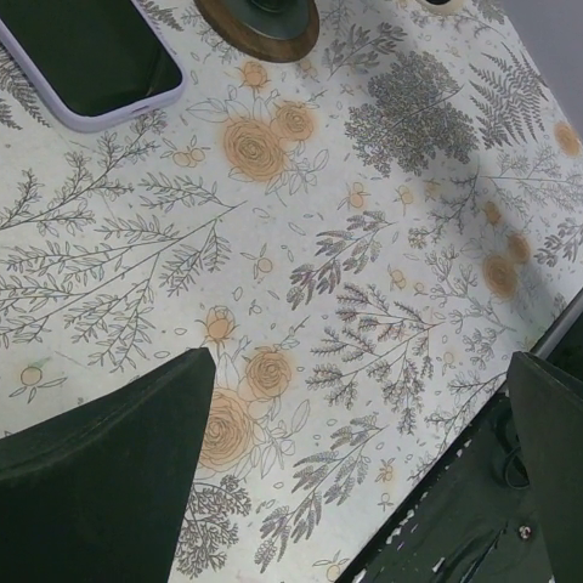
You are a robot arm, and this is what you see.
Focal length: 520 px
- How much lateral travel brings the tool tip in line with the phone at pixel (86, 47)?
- 14.9 centimetres to the left.
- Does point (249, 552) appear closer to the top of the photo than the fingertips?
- No.
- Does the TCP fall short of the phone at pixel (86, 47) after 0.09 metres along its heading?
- Yes.
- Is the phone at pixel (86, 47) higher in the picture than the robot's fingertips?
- Yes.
